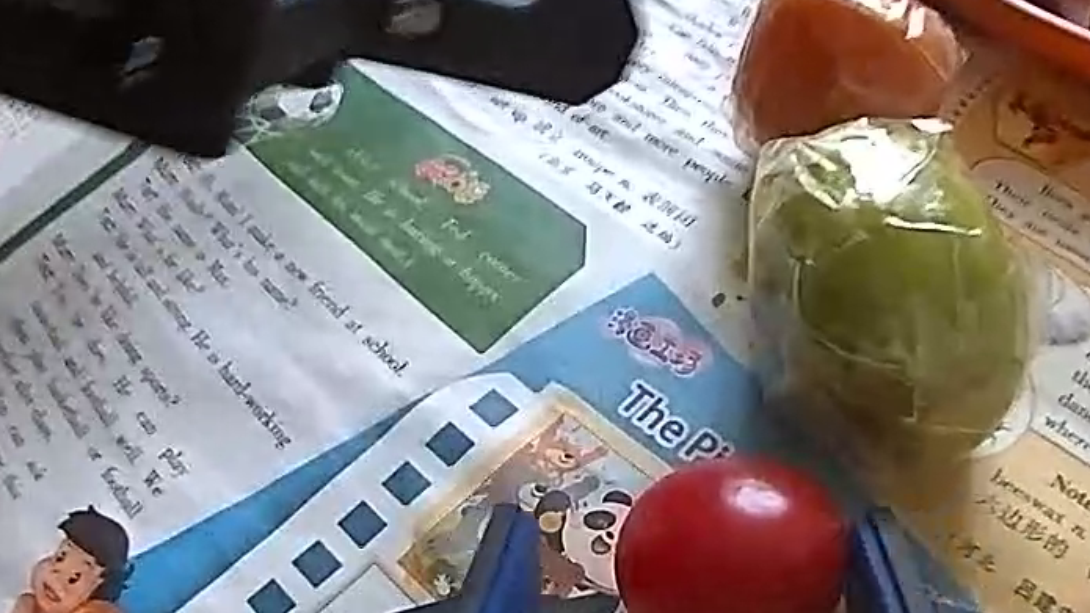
Does the right half of the photo contain more or less of the red cherry tomato near (x=731, y=560) than the left half? more
The wrapped green fruit near (x=885, y=301) would fall on which page of a book spread, right or left, if the image is printed as-is? right
Scanning the photo from top to bottom, which of the wrapped green fruit near (x=885, y=301) or the red cherry tomato near (x=731, y=560) would you reach first? the wrapped green fruit
